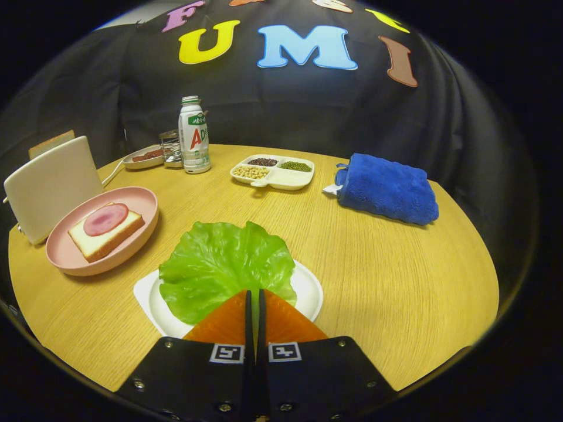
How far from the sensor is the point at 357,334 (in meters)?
0.138

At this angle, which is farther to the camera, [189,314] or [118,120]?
[118,120]

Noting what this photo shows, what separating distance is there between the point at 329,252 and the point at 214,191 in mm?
238

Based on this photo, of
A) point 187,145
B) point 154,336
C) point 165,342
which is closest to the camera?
point 165,342

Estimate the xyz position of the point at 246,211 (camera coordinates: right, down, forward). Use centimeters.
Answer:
(-5.5, 0.1, 29.5)

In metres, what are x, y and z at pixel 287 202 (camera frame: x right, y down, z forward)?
(0.011, -0.017, 0.328)

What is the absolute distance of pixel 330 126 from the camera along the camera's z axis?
0.600 meters

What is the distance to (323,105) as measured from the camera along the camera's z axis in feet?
1.843

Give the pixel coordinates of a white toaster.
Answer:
[53,184]

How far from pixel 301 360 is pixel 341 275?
0.161 metres

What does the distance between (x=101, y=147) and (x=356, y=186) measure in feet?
3.949

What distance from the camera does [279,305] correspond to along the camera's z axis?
0.117 metres

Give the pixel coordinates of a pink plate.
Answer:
[70, 261]

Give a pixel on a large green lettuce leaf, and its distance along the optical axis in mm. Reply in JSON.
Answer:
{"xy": [222, 263], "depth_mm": 164}

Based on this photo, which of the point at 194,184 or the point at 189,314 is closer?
the point at 189,314

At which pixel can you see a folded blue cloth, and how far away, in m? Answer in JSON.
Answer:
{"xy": [386, 189], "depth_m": 0.301}

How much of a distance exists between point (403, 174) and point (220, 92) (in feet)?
2.297

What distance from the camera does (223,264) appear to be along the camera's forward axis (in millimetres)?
163

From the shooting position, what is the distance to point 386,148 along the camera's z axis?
1.960 ft

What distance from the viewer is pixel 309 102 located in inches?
22.23

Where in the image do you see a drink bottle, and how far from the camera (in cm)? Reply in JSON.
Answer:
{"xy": [194, 143], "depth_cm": 35.6}

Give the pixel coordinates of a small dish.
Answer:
(143,157)

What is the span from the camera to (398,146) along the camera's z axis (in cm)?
57.8
